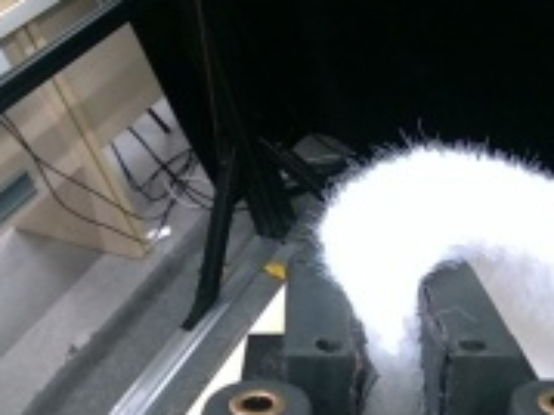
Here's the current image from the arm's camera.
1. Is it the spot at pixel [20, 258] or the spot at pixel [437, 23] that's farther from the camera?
spot at pixel [20, 258]
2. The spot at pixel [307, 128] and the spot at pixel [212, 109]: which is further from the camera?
spot at pixel [307, 128]
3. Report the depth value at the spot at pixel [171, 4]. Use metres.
1.41
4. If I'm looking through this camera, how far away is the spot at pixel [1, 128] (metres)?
1.48
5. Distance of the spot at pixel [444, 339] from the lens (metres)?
0.08
